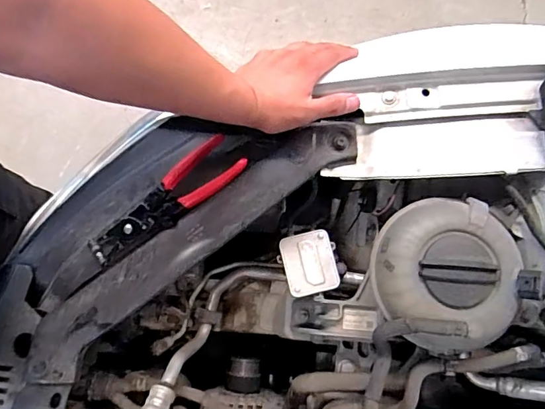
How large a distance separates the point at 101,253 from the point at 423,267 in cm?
39.4

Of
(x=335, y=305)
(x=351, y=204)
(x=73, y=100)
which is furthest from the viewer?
(x=73, y=100)

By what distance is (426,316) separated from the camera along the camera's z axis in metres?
0.48

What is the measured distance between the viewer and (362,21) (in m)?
1.57

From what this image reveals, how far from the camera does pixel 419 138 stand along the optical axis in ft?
1.80

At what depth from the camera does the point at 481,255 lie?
0.49 meters

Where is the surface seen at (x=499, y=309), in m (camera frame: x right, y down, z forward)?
(0.242, 0.112, 0.480)

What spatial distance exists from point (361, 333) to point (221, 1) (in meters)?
1.43

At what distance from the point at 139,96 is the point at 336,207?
1.080 feet

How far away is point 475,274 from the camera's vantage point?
0.48 meters

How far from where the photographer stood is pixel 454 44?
2.210ft

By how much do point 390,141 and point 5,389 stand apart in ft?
1.92

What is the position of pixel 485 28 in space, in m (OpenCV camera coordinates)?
(0.306, -0.253, 0.644)

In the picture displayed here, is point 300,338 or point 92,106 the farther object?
point 92,106

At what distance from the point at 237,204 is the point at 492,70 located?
0.34 meters

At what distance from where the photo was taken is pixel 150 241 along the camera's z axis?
57.8cm

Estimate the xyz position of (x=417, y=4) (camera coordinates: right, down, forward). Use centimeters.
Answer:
(50.3, -69.5, 156.2)

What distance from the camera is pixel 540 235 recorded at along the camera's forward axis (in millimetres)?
501

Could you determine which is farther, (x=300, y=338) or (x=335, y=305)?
(x=300, y=338)

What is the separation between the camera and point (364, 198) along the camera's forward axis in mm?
616

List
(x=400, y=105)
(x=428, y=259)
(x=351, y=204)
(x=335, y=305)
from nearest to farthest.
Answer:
1. (x=428, y=259)
2. (x=400, y=105)
3. (x=335, y=305)
4. (x=351, y=204)

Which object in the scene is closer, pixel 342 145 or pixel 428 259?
pixel 428 259

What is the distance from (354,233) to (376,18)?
115.3cm
